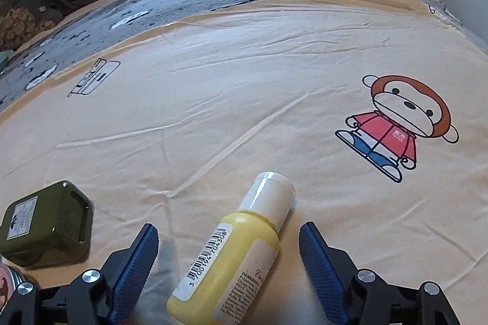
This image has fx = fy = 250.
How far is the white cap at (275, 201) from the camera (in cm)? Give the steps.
Actual size ≈ 2.2 cm
Endpoints: (250, 187), (289, 209)
Size in the image = sqrt((289 - 250)^2 + (209 - 187)^2) = 45 px
Depth = focal length * actual size / size in the image = 250 * 2.2 / 45 = 12.2 cm
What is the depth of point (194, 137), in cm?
17.5
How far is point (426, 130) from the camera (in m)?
0.14
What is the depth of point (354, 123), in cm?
15.5
